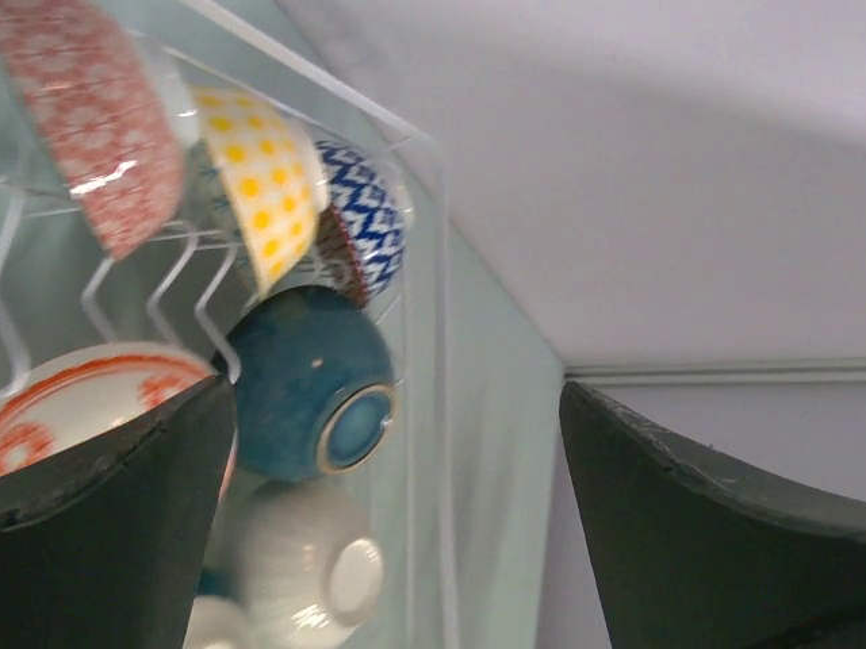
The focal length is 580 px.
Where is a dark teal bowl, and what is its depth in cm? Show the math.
Pixel: (317, 375)
Edge pixels: (306, 286), (319, 476)
Size in pixels = sqrt((319 - 306)^2 + (476 - 286)^2) = 190 px
Real size ≈ 10.8 cm
Distance from the camera = focal length * real size / size in pixels = 580 * 10.8 / 190 = 33.0 cm
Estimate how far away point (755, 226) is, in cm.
58.1
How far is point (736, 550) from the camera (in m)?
0.072
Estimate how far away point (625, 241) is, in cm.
64.5
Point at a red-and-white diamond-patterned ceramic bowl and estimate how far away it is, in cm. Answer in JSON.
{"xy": [66, 50], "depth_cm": 19.5}
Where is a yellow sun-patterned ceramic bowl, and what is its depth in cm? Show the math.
Pixel: (253, 142)
Edge pixels: (238, 91), (299, 260)
Size in pixels = sqrt((299 - 238)^2 + (260 - 91)^2) = 180 px
Real size ≈ 8.8 cm
Distance from the camera = focal length * real size / size in pixels = 580 * 8.8 / 180 = 28.4 cm
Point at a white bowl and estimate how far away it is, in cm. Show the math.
Pixel: (305, 567)
Edge pixels: (229, 565), (382, 565)
Size in pixels = 382 - 229 = 153 px
Real size ≈ 9.4 cm
Distance from the camera = focal length * real size / size in pixels = 580 * 9.4 / 153 = 35.6 cm
